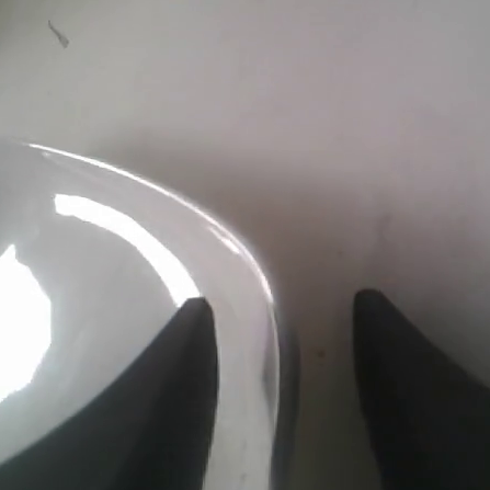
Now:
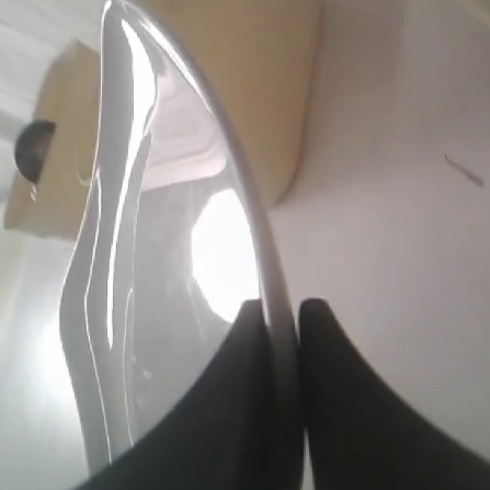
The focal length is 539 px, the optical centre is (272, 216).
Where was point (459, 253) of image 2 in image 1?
[30, 86]
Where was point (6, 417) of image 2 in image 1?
out of view
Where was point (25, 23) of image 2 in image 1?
out of view
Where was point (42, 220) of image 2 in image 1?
out of view
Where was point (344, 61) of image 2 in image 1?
out of view
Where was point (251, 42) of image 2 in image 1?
out of view
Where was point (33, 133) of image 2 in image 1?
out of view
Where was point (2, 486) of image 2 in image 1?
out of view
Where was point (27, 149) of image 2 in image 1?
out of view
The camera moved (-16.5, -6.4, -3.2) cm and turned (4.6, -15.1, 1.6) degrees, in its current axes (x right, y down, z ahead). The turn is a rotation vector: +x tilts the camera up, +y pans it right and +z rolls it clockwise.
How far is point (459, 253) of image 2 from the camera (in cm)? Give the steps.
Match in image 1: (30, 86)
Lens distortion: small
Without the rotation = (30, 86) rotated by (-4.6, 15.1, -1.6) degrees = (186, 144)
Disparity in x = 186 - 459 = -273 px
Pixels from centre = 186 - 272 = -86 px
Depth = (focal length * move right - pixels from centre * move ahead) / disparity = (539 * (-16.5) - (-86) * (-3.2)) / (-273) = (-8893.5 - 275.2) / (-273) = -9168.7 / (-273) = 33.6 cm
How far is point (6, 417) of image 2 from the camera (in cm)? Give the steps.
Match in image 1: out of view, so can't triangulate
Estimated depth: about 92.0 cm
